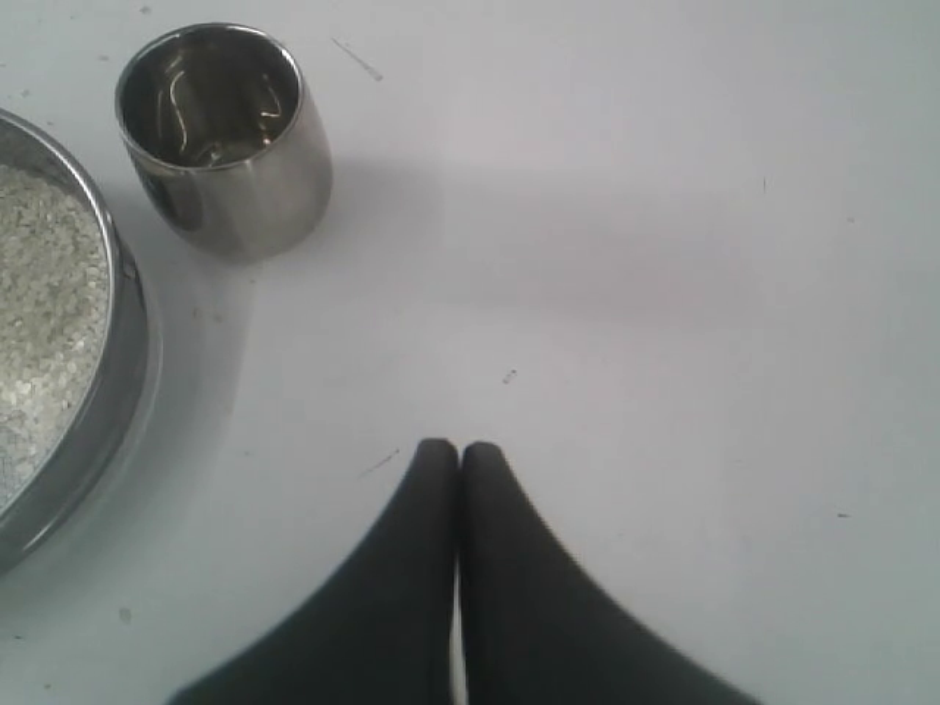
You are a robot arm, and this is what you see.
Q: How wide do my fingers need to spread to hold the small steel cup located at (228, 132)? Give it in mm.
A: 75mm
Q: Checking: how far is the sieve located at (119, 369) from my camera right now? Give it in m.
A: 0.292m
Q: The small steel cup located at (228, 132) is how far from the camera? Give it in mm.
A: 347mm
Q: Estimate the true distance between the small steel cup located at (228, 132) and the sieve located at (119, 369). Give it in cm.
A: 12.5cm
